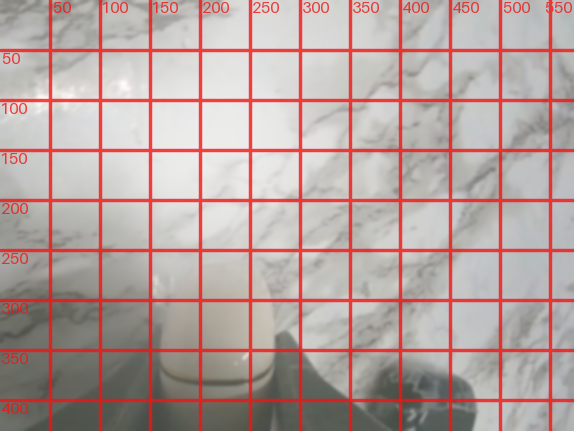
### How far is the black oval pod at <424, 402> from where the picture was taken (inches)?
8.8

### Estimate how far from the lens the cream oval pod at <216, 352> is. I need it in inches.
4.0

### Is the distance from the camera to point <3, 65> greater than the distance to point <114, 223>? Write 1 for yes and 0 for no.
0

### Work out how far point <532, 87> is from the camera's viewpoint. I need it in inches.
13.0

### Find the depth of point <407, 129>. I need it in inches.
9.5

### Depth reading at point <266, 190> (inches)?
7.2

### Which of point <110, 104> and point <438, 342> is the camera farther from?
point <438, 342>

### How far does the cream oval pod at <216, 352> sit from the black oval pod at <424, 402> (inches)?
5.9

